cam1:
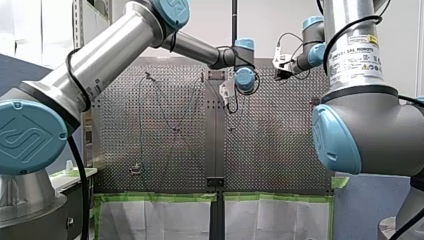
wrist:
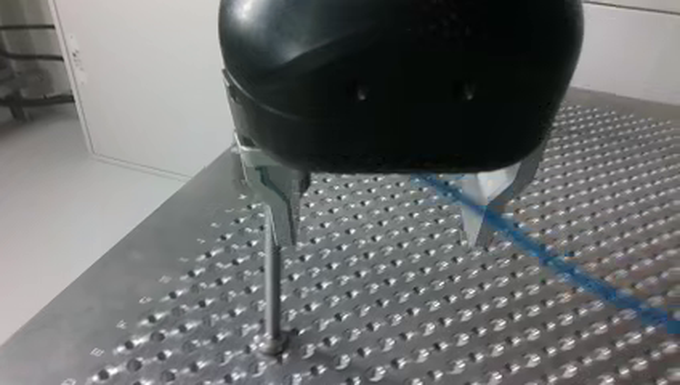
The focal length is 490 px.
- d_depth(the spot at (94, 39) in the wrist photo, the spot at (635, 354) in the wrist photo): 1.13 m
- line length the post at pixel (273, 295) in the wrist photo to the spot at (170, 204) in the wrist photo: 0.16 m
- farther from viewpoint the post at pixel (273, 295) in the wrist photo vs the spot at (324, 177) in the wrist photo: the spot at (324, 177) in the wrist photo
